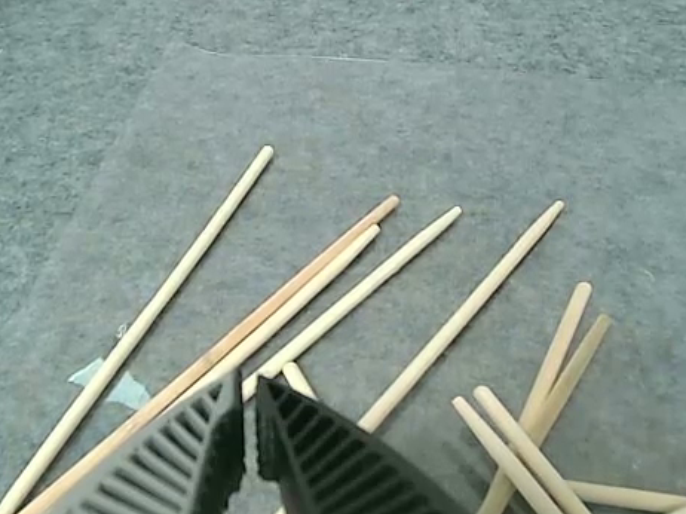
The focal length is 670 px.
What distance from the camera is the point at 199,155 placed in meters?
0.30

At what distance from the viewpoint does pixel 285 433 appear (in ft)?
0.36

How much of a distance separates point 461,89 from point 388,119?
0.04 m

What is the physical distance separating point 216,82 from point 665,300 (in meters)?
0.23

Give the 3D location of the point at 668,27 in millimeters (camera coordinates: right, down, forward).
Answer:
(165, -116, 358)

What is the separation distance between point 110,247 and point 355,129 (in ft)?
0.40

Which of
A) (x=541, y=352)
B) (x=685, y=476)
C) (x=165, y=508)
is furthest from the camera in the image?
(x=541, y=352)

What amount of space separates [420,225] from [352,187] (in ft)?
0.12

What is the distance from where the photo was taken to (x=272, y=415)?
4.59 inches

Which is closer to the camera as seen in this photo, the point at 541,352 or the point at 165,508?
the point at 165,508

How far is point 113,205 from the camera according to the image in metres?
0.28

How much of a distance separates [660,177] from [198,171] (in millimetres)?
196

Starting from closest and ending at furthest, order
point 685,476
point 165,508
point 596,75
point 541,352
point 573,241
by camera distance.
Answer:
point 165,508
point 685,476
point 541,352
point 573,241
point 596,75

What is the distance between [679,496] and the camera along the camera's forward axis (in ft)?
0.67

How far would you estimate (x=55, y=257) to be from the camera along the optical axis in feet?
0.87

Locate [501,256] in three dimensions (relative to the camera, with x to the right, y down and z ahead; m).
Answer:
(0.061, 0.000, 0.264)

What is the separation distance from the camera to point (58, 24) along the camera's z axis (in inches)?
14.67

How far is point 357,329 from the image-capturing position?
9.58 inches

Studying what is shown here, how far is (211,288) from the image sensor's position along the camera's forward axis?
255 millimetres

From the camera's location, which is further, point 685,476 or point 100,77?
point 100,77

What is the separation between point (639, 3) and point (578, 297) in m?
0.20

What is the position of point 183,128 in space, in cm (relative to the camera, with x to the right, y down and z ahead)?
(-7.5, -6.1, 31.5)

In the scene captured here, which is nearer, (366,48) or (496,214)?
(496,214)
